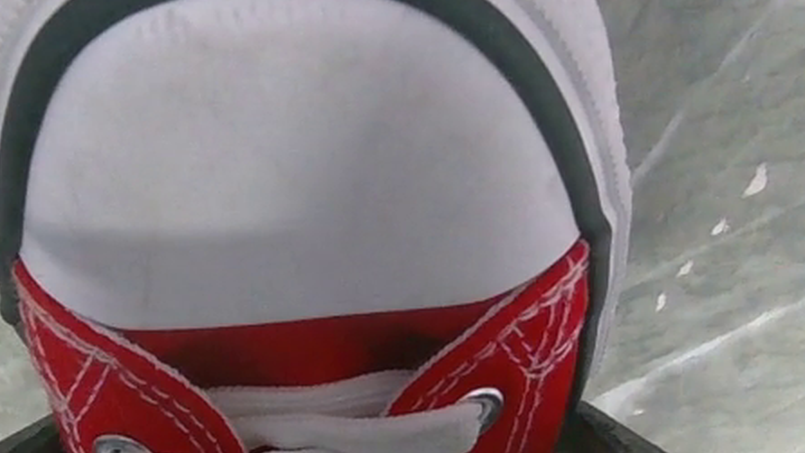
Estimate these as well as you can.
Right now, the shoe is 78 millimeters from the gripper tips.
